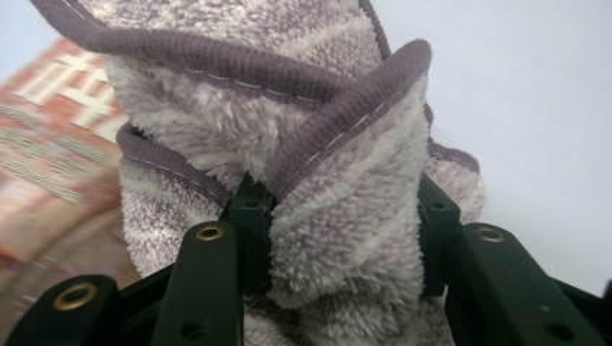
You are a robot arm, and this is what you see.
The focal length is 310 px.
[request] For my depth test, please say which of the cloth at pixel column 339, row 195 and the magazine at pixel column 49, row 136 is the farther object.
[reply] The magazine
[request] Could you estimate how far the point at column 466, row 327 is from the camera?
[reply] About 6.1 cm
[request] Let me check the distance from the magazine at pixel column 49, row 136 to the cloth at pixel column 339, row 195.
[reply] About 12.5 cm
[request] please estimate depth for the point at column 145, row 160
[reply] About 9.0 cm
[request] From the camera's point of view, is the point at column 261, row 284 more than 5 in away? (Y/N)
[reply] N
